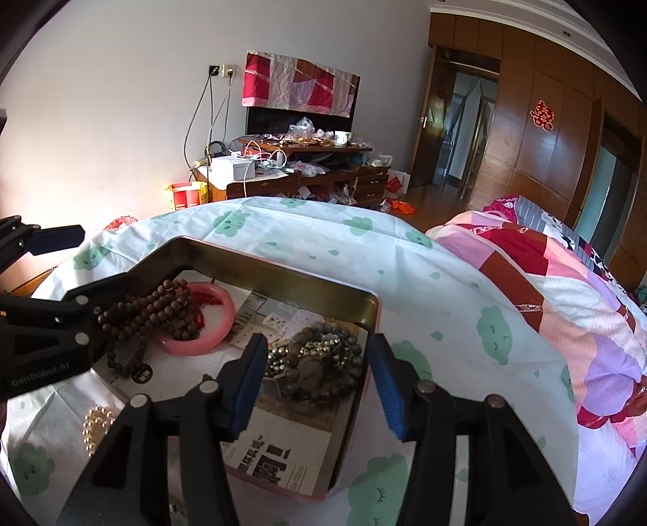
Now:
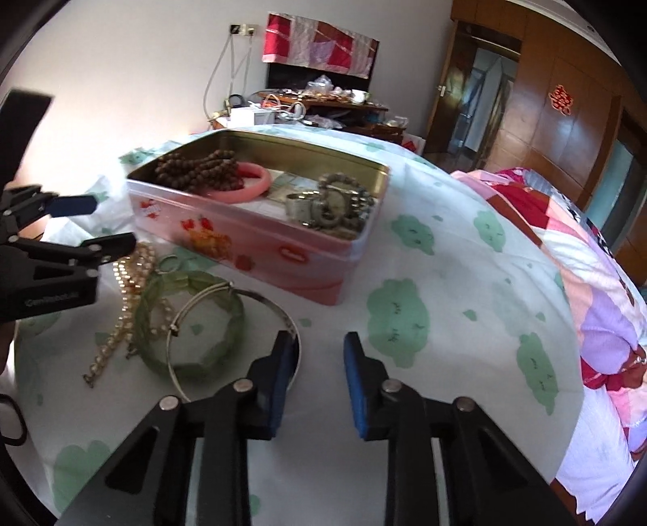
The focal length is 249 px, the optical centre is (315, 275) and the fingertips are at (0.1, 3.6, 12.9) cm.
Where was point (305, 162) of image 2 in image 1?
[278, 277]
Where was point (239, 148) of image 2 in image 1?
[198, 259]
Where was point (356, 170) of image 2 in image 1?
[339, 294]
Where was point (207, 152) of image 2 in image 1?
[158, 279]
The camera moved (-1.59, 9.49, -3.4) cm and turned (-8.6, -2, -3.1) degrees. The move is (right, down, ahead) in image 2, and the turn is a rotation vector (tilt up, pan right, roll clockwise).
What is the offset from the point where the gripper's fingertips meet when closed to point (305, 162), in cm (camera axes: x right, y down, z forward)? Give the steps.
In image 1: (278, 277)
Lens distortion: too large to triangulate
Depth by eye ≈ 24.5 cm
Right of the camera ≈ -1.1 cm
Down from the camera ≈ -12.1 cm
From the fingertips = (right, down, depth) - fingertips = (-1.1, -12.1, 24.5) - (0.1, 3.6, 12.9) = (-1.2, -15.7, 11.6) cm
Between the fingers? no
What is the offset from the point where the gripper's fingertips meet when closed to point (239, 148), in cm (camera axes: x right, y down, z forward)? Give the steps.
In image 1: (198, 259)
Lens distortion: too large to triangulate
Depth by eye ≈ 25.6 cm
Right of the camera ≈ -9.0 cm
Down from the camera ≈ -15.0 cm
From the fingertips = (right, down, depth) - fingertips = (-9.0, -15.0, 25.6) - (0.1, 3.6, 12.9) = (-9.1, -18.6, 12.7) cm
Between the fingers? no
